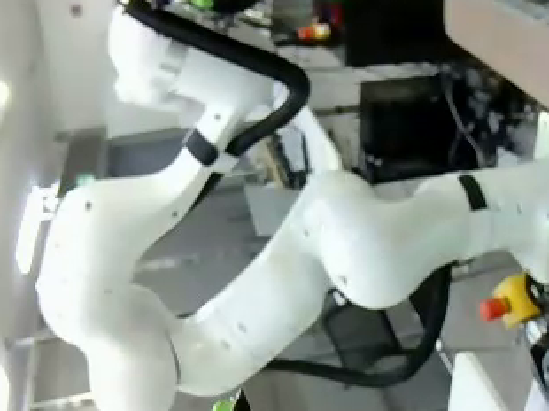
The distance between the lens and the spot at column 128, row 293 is 29.5 inches.
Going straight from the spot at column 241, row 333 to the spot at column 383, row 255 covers 8.1 inches.
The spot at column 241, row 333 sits 31.2 inches from the camera.
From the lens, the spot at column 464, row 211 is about 30.6 inches away.
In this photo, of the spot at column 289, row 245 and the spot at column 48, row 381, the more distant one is the spot at column 48, row 381.
